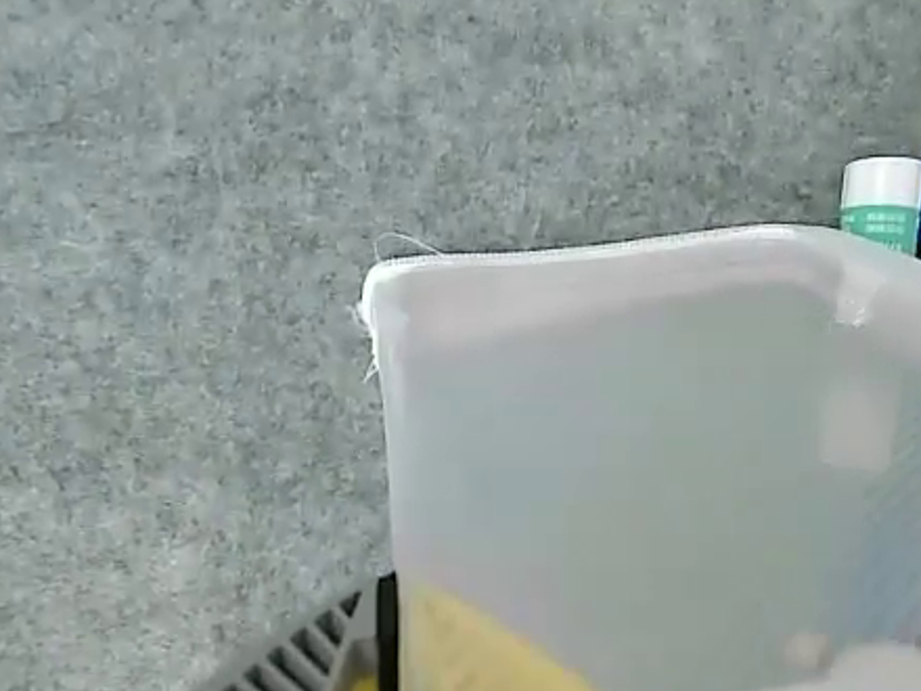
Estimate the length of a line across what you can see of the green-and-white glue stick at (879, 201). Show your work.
Real size: about 2.0 cm
Edge pixels: (842, 198), (919, 206)
Size in pixels = sqrt((919 - 842)^2 + (206 - 198)^2) = 77 px
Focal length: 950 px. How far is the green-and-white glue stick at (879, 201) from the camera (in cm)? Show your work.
Distance from the camera = focal length * real size / size in pixels = 950 * 2.0 / 77 = 24.7 cm
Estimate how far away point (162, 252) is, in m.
0.256
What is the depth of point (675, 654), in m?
0.186
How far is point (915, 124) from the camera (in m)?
0.252
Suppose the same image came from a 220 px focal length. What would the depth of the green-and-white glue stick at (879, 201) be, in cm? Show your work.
Distance from the camera = focal length * real size / size in pixels = 220 * 2.0 / 77 = 5.7 cm
